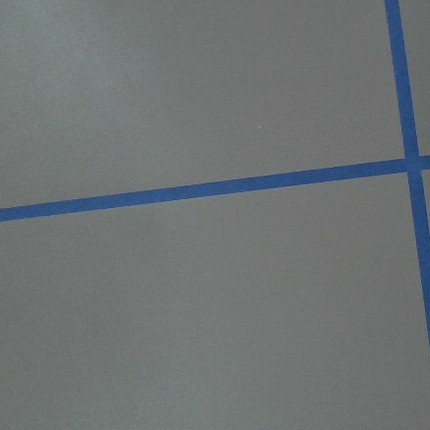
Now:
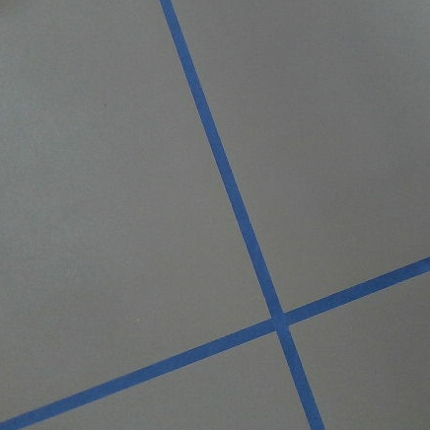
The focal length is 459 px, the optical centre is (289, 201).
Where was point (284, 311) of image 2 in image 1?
[421, 154]
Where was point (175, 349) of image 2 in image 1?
[295, 165]
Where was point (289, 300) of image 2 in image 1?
[429, 143]
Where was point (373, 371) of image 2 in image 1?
out of view
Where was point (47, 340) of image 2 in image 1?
[162, 125]
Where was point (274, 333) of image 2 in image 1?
[405, 174]
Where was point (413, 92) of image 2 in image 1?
out of view
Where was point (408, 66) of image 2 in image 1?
out of view
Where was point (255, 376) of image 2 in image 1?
[375, 211]
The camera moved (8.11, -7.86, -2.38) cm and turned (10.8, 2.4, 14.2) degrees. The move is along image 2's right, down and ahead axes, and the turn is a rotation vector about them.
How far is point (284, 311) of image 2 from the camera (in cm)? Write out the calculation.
In image 1: (421, 154)
Lens distortion: small
With the camera's turn undone = (421, 154) rotated by (-10.8, -2.4, -14.2) degrees = (395, 212)
Disparity in x = 395 - 284 = 111 px
Pixels from centre = 395 - 289 = 106 px
Depth = (focal length * move right - pixels from centre * move ahead) / disparity = (459 * 8.11 - 106 * (-2.38)) / 111 = (3722.49 - (-252.28)) / 111 = 3974.77 / 111 = 35.8 cm
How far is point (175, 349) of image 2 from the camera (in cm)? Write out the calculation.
In image 1: (295, 165)
Lens distortion: small
With the camera's turn undone = (295, 165) rotated by (-10.8, -2.4, -14.2) degrees = (278, 253)
Disparity in x = 278 - 175 = 103 px
Pixels from centre = 278 - 289 = -11 px
Depth = (focal length * move right - pixels from centre * move ahead) / disparity = (459 * 8.11 - (-11) * (-2.38)) / 103 = (3722.49 - 26.18) / 103 = 3696.31 / 103 = 35.9 cm
